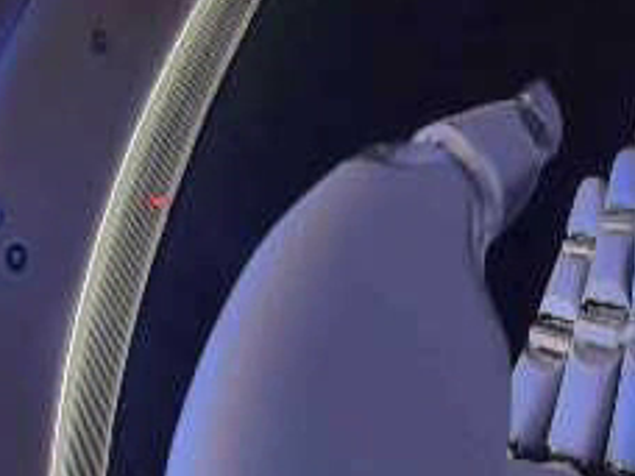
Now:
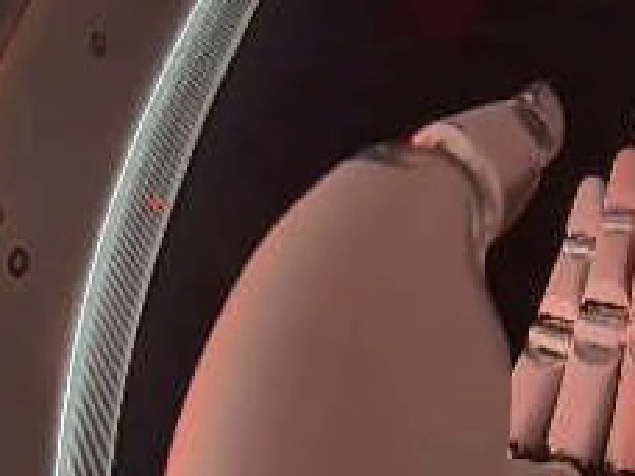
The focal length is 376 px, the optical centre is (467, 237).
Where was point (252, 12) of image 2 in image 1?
[252, 12]
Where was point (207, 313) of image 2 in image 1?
[206, 311]
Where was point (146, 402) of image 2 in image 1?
[143, 399]
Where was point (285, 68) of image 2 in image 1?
[286, 68]
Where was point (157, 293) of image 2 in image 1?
[155, 291]
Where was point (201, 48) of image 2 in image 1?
[202, 47]
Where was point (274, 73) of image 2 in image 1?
[274, 73]
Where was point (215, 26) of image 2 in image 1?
[216, 25]
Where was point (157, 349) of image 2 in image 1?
[155, 346]
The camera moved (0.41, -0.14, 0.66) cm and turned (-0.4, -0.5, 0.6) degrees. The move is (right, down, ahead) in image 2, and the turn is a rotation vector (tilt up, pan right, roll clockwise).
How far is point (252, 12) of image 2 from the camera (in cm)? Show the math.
Same point in image 1: (252, 12)
Lens distortion: too large to triangulate
Depth by eye ≈ 122.4 cm
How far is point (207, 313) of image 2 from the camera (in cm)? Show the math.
Same point in image 1: (206, 311)
Lens distortion: too large to triangulate
Depth by eye ≈ 79.5 cm
